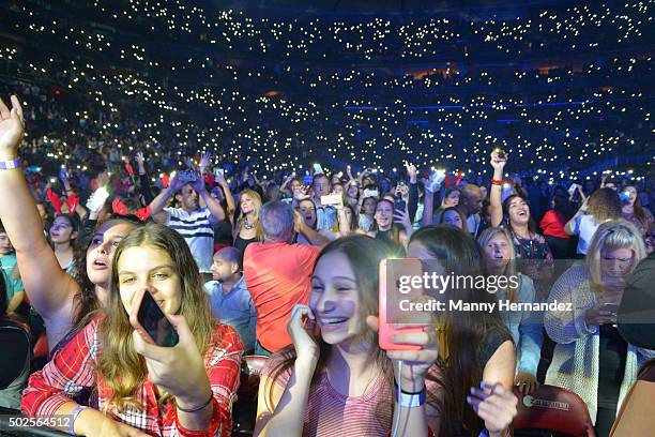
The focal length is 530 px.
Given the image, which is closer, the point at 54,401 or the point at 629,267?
the point at 54,401

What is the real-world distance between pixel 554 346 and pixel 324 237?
2.55 metres

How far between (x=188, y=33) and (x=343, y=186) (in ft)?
45.6

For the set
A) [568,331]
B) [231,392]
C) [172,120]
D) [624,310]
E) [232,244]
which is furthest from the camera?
[172,120]

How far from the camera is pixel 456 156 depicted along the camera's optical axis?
71.4 ft

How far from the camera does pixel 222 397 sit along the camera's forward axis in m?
1.53

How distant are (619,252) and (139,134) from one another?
50.7ft

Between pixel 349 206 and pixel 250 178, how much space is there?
5701 mm

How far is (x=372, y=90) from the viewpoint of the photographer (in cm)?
2197

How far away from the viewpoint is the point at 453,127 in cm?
2209

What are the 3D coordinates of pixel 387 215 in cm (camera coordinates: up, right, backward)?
(2, 52, -461)

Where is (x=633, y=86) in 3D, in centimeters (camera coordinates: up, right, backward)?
(483, 1115, -1942)

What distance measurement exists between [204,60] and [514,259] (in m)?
17.9

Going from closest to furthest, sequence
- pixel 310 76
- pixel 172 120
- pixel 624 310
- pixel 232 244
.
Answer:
pixel 624 310, pixel 232 244, pixel 172 120, pixel 310 76

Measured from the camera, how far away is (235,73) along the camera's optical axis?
19891 mm

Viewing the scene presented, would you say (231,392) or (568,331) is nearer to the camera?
(231,392)

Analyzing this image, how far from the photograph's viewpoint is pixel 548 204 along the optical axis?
29.0 ft

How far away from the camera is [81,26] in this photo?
1515 centimetres

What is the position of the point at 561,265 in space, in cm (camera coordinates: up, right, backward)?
(-33, 164, -374)

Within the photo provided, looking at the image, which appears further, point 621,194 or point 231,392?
point 621,194

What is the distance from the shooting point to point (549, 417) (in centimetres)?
199

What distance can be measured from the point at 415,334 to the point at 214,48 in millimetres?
19950

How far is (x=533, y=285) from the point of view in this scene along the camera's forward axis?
224cm
